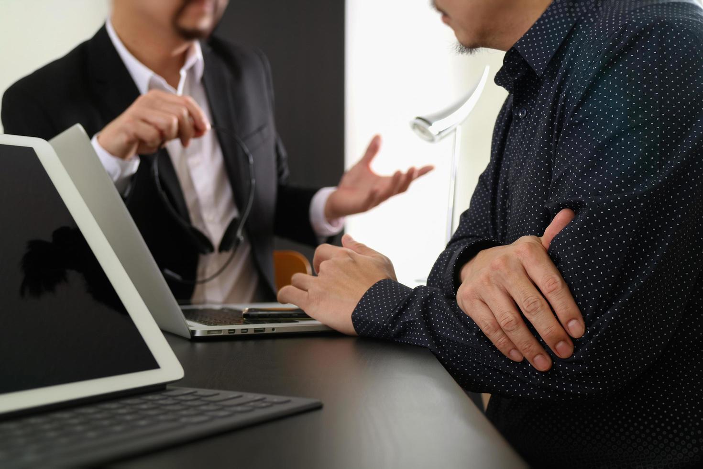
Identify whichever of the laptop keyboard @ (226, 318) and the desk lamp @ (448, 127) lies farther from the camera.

desk lamp

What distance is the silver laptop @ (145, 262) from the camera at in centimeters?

98.4

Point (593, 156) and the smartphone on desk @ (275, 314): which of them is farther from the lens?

smartphone on desk @ (275, 314)

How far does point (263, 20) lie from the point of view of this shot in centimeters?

217.6

